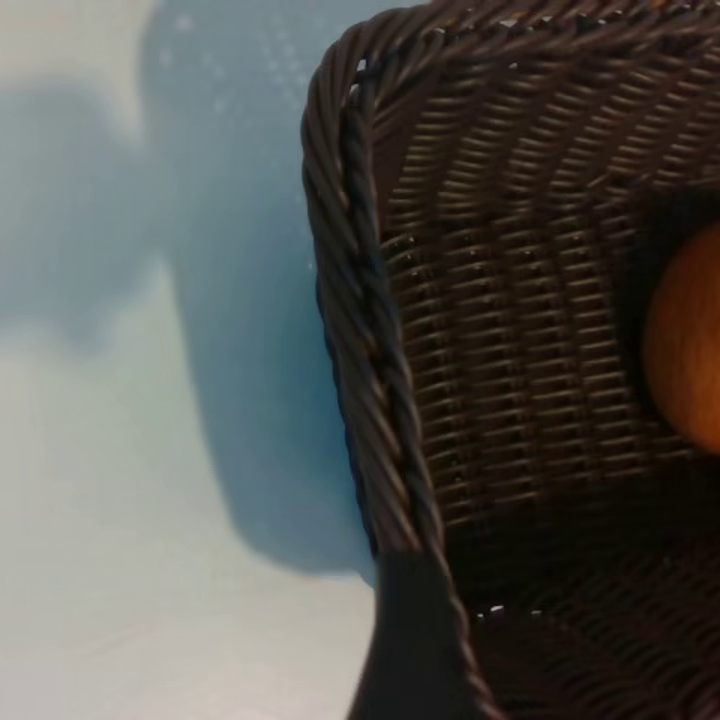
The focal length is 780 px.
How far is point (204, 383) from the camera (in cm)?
21.6
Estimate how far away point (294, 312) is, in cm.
22.4
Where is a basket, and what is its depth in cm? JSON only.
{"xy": [353, 332], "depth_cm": 15.4}
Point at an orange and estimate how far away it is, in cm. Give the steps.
Position in the image: (693, 342)
Edges: (688, 242), (688, 438)
Size in pixels = 438 - 242 = 196 px
Actual size ~ 5.8 cm
Distance = focal length * actual size / size in pixels = 780 * 5.8 / 196 = 23.1 cm
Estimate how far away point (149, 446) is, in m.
0.211
